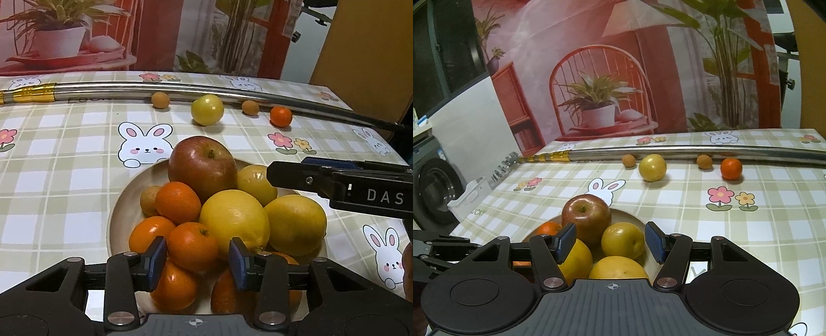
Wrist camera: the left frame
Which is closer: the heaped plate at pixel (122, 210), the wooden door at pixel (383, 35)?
Should be the heaped plate.
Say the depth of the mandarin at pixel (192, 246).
The mandarin at pixel (192, 246) sits about 14.1 cm away.
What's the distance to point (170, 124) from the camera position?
Depth: 37.0 cm.
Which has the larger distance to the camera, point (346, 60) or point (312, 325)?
My answer is point (346, 60).
